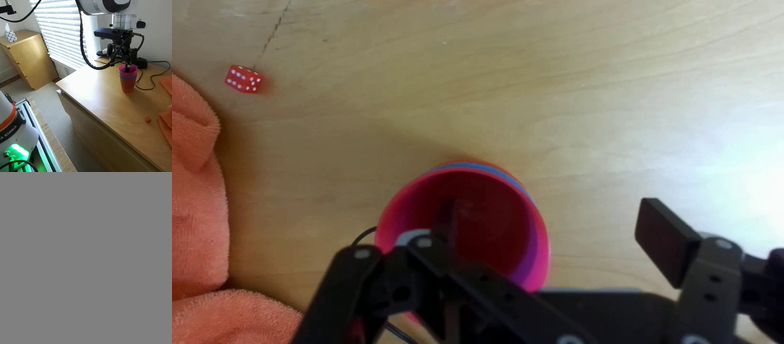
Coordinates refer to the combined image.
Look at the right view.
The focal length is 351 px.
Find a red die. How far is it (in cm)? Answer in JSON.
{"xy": [244, 79], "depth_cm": 25.2}
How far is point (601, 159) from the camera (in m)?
0.26
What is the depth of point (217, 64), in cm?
26.6
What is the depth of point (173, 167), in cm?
23.9
